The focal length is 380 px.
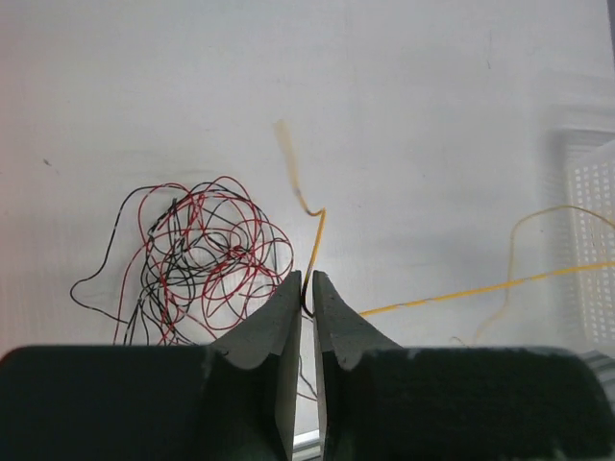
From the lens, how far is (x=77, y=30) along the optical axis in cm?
32.1

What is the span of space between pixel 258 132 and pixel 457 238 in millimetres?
273

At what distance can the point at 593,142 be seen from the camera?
0.584 metres

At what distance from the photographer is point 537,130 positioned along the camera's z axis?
536 mm

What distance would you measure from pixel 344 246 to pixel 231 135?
6.36 inches

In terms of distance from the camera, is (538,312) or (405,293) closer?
(405,293)

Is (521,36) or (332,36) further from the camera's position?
(521,36)

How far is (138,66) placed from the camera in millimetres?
338

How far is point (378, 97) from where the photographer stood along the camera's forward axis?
435 millimetres

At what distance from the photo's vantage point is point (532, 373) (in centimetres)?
3.2

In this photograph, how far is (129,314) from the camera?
0.321m

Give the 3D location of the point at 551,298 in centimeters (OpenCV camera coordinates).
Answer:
(33.8, 8.6, 52.3)

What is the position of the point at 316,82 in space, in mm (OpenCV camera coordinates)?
(7, -167, 406)

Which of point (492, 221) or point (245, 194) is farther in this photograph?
point (492, 221)

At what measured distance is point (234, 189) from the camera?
36.4 cm

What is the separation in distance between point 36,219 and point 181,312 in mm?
138

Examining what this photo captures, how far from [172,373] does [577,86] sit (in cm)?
73.5

